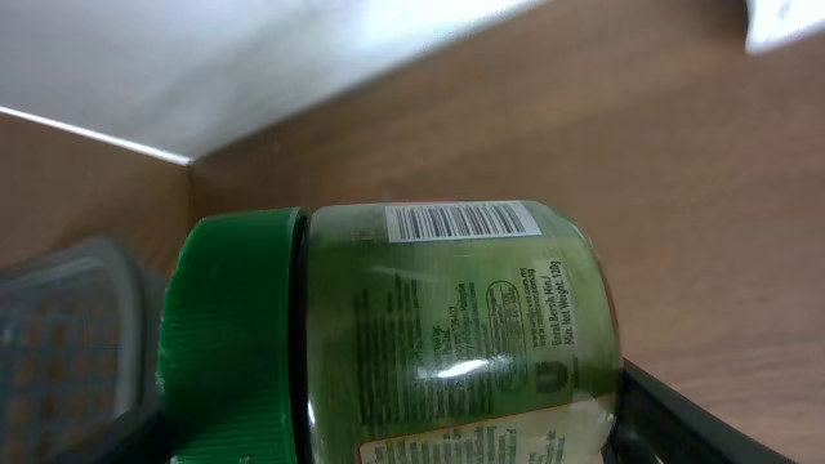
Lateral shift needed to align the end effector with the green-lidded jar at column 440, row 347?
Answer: 0.2 in right.
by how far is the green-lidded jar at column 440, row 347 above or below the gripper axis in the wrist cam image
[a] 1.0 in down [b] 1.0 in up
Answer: b
